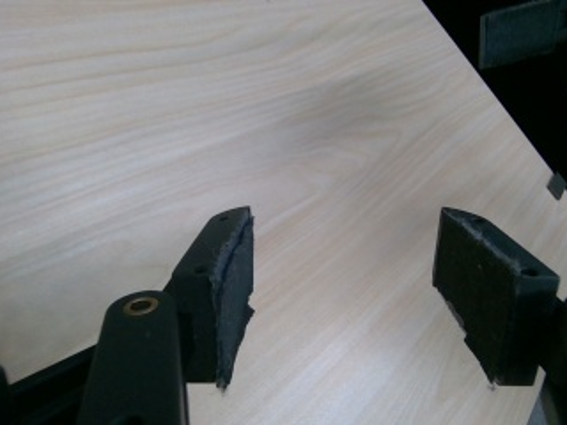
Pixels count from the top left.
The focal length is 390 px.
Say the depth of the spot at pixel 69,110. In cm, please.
approx. 21.8 cm

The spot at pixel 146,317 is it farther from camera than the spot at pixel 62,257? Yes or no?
no

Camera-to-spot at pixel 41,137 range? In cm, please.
approx. 20.6 cm

